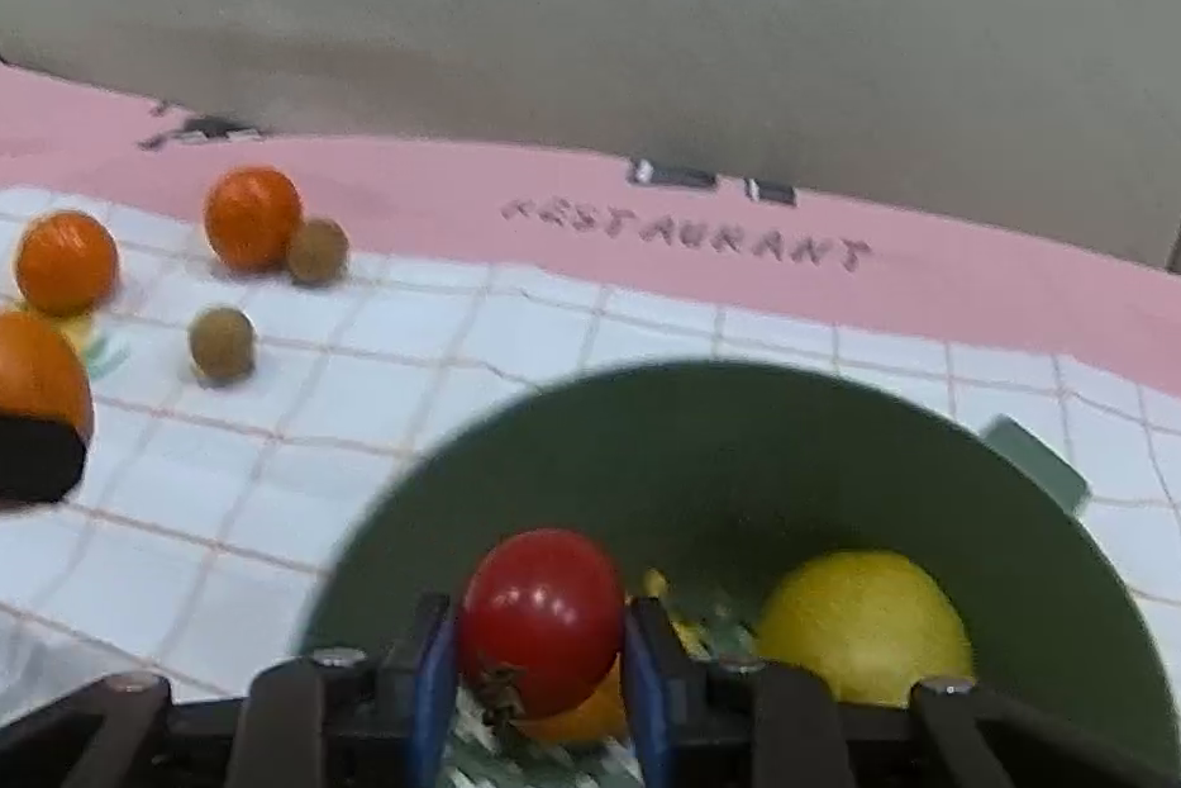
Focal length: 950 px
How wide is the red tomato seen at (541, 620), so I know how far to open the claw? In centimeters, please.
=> It's about 2.6 cm across.
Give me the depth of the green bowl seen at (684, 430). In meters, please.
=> It's about 0.248 m away.
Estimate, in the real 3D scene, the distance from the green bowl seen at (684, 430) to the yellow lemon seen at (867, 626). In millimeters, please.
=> Somewhere around 71 mm.
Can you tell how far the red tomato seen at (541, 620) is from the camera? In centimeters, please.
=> 13.7 cm from the camera.
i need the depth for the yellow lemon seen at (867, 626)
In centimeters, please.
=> About 21.1 cm from the camera.
